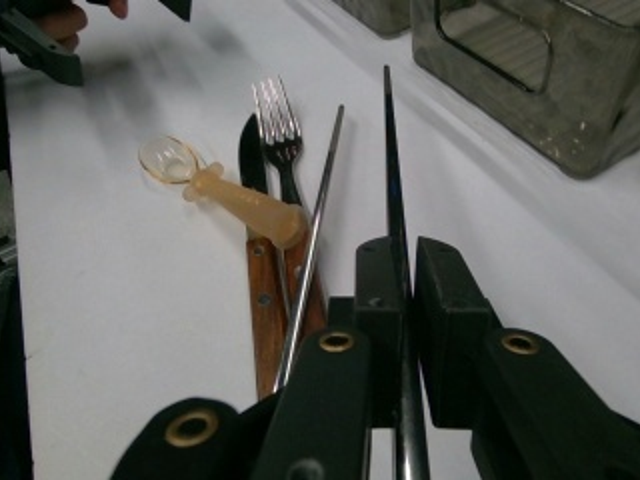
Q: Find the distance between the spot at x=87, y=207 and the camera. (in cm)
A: 27.0 cm
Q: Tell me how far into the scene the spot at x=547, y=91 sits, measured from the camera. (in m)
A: 0.189 m
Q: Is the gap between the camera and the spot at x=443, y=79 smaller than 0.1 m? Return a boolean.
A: false
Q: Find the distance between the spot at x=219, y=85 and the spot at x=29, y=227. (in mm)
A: 152 mm
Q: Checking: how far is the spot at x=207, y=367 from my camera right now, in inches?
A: 7.3 in
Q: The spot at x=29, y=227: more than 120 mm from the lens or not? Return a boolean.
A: true
